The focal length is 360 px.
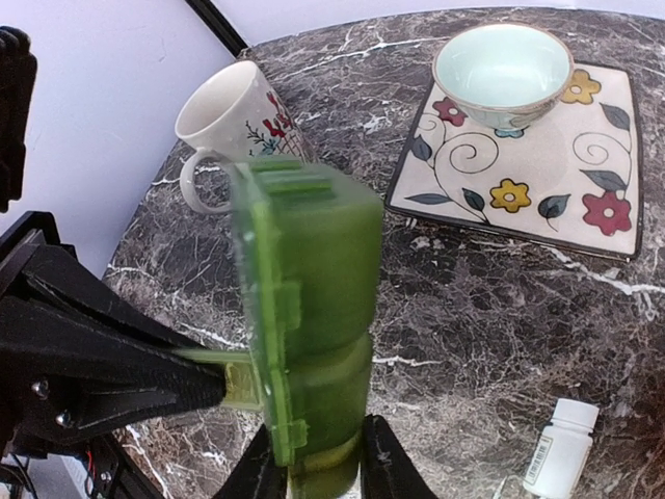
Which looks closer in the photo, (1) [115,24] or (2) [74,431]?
(2) [74,431]

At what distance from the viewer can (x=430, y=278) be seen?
0.267 meters

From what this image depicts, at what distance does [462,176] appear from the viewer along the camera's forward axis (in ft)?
0.922

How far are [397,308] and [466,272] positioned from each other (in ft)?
0.195

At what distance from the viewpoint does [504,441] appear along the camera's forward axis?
0.189 metres

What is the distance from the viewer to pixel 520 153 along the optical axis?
263mm

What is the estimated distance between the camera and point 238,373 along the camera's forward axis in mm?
110

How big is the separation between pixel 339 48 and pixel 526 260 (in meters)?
0.416

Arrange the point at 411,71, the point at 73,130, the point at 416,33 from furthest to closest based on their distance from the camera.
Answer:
the point at 73,130
the point at 416,33
the point at 411,71

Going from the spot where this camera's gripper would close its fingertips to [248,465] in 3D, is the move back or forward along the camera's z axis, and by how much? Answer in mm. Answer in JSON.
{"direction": "back", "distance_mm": 26}

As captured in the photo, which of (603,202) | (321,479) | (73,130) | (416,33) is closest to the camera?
(321,479)

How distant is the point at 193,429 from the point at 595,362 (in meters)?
0.348

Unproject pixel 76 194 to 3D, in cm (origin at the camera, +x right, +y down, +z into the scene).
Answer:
(-42.1, -9.4, 50.4)

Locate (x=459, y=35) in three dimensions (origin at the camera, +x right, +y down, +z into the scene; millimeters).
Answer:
(125, -195, 268)

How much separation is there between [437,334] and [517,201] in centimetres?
12.0

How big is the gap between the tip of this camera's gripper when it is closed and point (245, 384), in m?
0.032

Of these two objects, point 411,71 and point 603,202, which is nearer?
point 603,202

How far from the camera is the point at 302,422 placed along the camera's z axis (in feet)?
0.211

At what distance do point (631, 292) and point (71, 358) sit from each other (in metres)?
0.307

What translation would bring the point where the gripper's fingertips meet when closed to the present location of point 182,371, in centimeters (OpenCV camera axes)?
(-4.4, -1.4, 0.7)

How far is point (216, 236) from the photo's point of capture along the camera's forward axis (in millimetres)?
413

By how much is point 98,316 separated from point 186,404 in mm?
42

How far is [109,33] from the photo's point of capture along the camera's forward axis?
0.479 metres

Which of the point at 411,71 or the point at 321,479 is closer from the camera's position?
the point at 321,479

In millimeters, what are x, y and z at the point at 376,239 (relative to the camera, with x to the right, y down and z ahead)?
(10, -2, 65)

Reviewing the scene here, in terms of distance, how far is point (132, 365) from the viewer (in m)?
0.093

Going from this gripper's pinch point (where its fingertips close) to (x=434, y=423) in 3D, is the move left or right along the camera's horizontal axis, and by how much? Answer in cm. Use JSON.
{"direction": "right", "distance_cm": 7.7}
